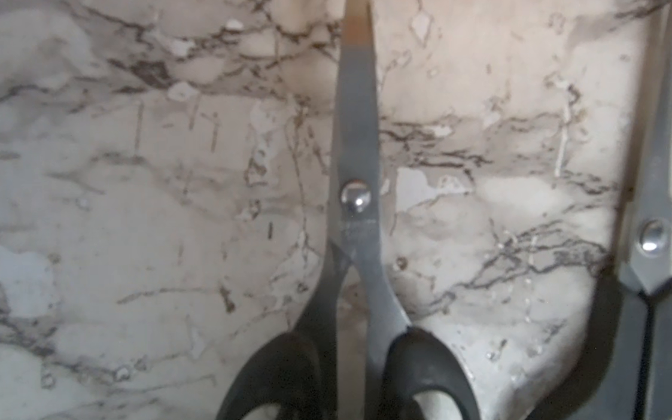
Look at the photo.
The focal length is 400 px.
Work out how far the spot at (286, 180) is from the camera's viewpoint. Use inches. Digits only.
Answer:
4
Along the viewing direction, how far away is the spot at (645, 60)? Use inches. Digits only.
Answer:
4
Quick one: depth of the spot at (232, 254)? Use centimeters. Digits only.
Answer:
9
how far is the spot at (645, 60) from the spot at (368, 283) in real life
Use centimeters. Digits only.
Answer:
9
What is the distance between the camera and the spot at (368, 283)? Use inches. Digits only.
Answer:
4
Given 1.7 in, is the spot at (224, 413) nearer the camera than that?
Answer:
No.
